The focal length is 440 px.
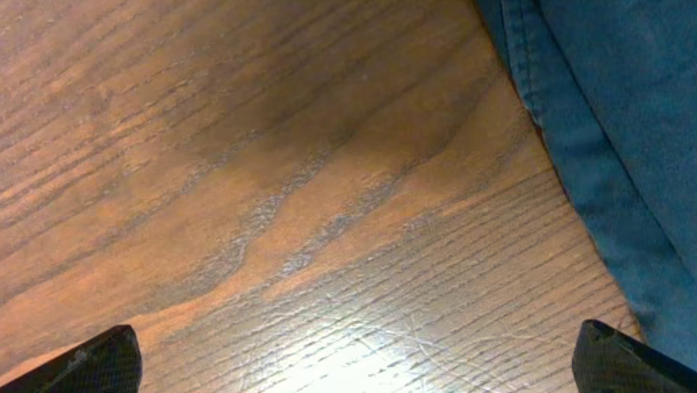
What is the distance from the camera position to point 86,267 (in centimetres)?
18.6

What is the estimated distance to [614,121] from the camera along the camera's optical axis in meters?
0.155

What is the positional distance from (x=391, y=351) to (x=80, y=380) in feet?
0.387

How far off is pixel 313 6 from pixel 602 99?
11.2 cm

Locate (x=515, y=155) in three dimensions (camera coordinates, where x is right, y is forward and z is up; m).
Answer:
(0.062, 0.162, 0.015)

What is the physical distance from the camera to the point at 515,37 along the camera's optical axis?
0.519ft

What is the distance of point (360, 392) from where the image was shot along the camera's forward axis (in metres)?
0.174

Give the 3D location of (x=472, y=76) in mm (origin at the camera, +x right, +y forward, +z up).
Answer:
(46, 163, 44)

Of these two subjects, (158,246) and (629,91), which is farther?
(158,246)

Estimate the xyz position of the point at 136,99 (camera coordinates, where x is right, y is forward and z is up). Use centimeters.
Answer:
(-8.6, 17.9, 3.9)

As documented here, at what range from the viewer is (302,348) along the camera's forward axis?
17.6cm

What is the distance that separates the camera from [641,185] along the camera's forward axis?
155mm

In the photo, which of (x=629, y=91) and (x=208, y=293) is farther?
(x=208, y=293)

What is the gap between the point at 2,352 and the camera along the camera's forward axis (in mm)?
192

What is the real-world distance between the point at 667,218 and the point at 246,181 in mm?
156

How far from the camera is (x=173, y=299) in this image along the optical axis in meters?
0.182

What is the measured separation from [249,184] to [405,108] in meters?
0.068

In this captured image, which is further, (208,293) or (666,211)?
(208,293)

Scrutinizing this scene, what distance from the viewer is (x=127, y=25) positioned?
0.178 metres

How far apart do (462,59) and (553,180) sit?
56mm

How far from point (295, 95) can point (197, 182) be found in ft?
0.173
